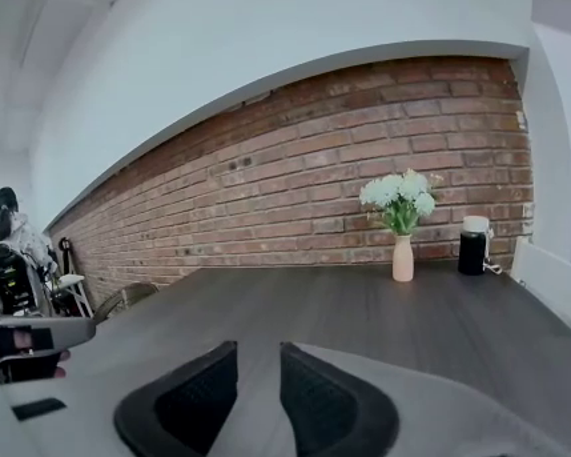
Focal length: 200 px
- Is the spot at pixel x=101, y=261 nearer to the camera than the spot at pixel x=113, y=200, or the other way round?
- The spot at pixel x=113, y=200.
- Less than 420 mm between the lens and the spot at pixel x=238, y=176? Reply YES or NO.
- NO.
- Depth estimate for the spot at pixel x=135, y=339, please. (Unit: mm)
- Approximately 378 mm.
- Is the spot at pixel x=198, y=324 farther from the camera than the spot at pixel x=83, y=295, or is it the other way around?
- The spot at pixel x=83, y=295.
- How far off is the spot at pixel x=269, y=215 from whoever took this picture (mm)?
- Approximately 784 mm.
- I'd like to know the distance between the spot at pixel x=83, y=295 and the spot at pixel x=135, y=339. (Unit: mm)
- Approximately 1605 mm.
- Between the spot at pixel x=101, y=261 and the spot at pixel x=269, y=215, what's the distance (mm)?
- Approximately 1808 mm.
